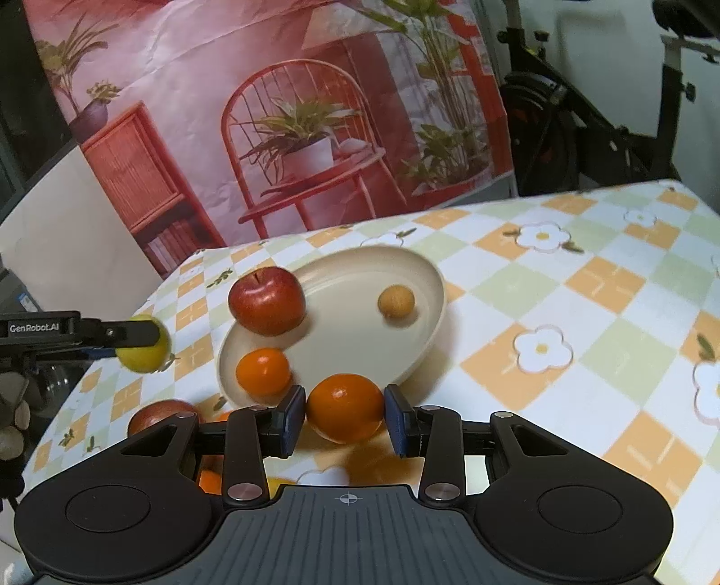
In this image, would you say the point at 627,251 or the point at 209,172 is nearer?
the point at 627,251

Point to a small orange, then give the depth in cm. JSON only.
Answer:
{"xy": [263, 371], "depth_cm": 23.7}

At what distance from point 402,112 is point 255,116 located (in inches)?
16.96

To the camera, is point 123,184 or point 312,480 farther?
point 123,184

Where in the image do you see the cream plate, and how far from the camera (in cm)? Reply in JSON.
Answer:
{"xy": [419, 270], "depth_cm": 27.9}

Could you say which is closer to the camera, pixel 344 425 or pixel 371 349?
pixel 344 425

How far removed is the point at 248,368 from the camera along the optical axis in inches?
9.48

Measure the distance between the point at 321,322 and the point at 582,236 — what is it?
0.264 meters

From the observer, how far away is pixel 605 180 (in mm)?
809

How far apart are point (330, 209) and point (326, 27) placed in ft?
1.814

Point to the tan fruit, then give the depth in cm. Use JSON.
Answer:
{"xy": [396, 302], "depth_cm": 25.3}

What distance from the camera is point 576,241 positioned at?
25.4 centimetres

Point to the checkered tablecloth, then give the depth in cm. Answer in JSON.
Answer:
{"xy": [563, 293], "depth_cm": 21.8}

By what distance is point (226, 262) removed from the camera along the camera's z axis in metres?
0.541

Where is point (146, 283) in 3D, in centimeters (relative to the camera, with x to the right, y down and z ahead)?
(-75.7, -12.1, 112.3)

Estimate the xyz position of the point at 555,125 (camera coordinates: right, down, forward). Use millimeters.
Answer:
(721, -646, 844)

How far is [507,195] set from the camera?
3.687ft

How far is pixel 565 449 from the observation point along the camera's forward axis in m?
0.063

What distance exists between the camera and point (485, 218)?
34.5 centimetres

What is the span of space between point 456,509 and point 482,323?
201 mm

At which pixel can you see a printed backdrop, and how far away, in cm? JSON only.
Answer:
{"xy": [293, 113], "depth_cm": 77.1}

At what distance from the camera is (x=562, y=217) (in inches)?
11.41

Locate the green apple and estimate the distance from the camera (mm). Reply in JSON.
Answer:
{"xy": [144, 356], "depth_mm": 218}
